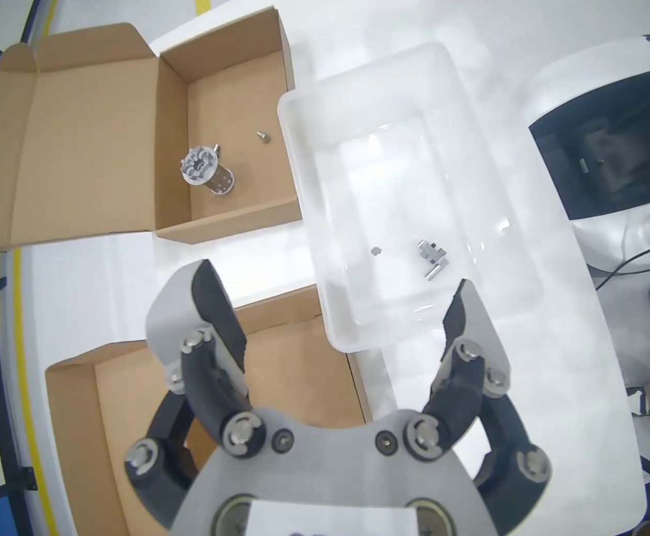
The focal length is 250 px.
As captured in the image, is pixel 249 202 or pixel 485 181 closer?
pixel 485 181

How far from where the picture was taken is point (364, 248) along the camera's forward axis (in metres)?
0.34

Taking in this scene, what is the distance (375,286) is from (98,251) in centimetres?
135.7

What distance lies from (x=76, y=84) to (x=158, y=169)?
21.7 centimetres

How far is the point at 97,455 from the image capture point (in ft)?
1.13

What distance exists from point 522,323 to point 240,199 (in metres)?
0.41

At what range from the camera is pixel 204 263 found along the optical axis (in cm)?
11.0

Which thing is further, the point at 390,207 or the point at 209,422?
the point at 390,207

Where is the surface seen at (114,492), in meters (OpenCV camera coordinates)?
(-0.327, 0.348, 0.337)

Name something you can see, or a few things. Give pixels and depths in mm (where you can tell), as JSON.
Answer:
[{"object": "small nut", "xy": [377, 250], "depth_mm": 335}, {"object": "screw", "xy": [262, 135], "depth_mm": 372}, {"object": "clear tray", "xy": [368, 67]}, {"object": "bracket", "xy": [434, 258], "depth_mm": 315}]

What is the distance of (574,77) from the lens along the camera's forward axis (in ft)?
1.57

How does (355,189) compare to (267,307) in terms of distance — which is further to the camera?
(355,189)

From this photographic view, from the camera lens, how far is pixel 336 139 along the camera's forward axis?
1.202 feet

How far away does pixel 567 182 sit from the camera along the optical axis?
1.946 feet

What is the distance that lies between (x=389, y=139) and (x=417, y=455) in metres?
0.38

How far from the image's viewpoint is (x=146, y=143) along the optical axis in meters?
0.35

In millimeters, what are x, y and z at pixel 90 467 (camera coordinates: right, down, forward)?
(-359, 306, 333)

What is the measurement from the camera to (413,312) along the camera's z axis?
0.32m
